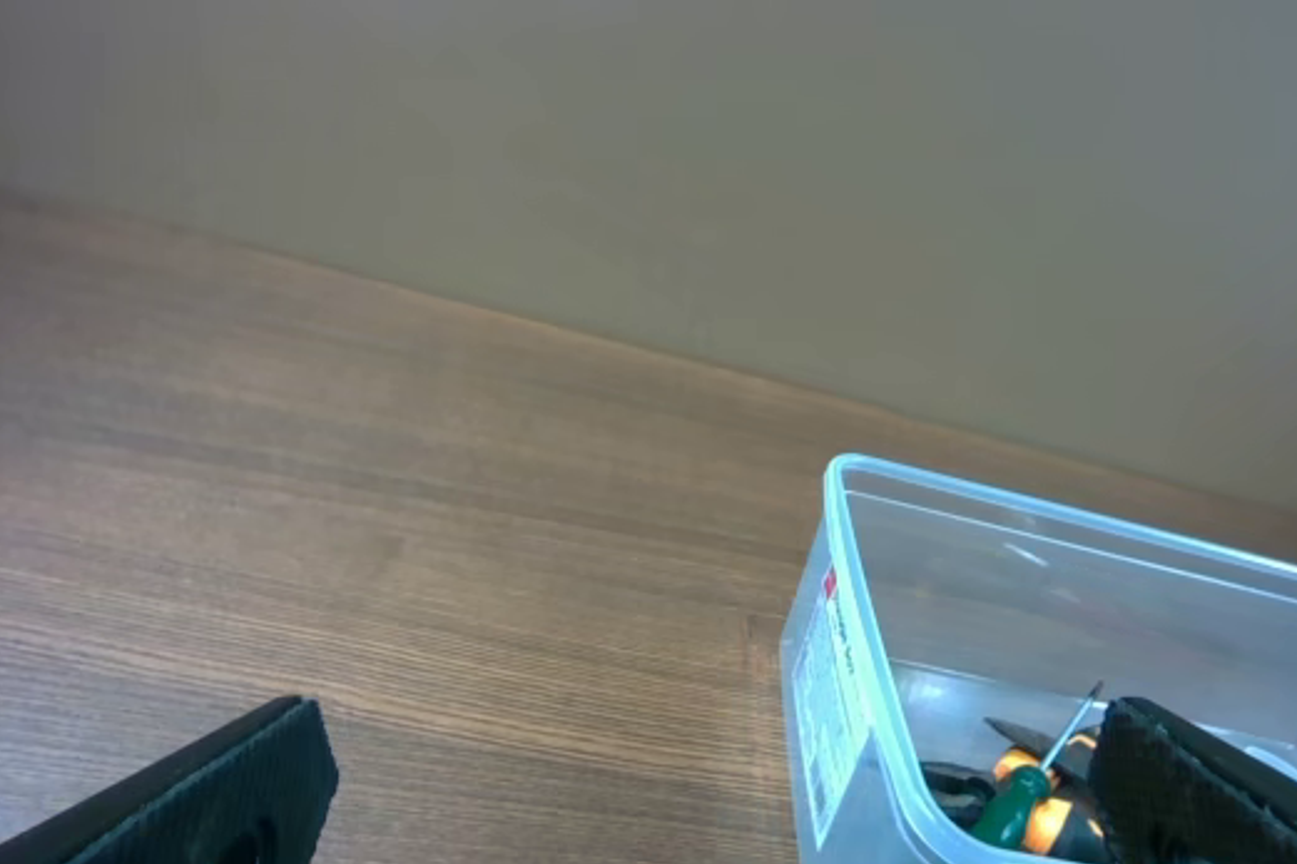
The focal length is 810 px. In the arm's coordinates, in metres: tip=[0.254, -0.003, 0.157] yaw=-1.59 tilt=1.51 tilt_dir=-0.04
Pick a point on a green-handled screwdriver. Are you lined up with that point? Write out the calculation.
Green-handled screwdriver: at (1024, 788)
Spot straight below the gripper: below the picture
Offset right in the picture: about 0.163 m
Offset up in the picture: about 0.134 m
Picture right, in the arm's axes = (cos(yaw), sin(yaw)) = (cos(-1.59), sin(-1.59)) = (-0.019, -1.000)
Picture up, in the arm's axes = (-sin(yaw), cos(yaw)) = (1.000, -0.019)
Move = offset right * picture right + offset up * picture up = 0.163 * (-0.019, -1.000) + 0.134 * (1.000, -0.019) = (0.131, -0.166) m
Goal = tip + move = (0.254, -0.003) + (0.131, -0.166) = (0.385, -0.169) m
Length of the move = sqrt(0.131^2 + (-0.166)^2) = 0.211 m
Lined up (within 0.02 m)? 0.211 >= 0.02, so no
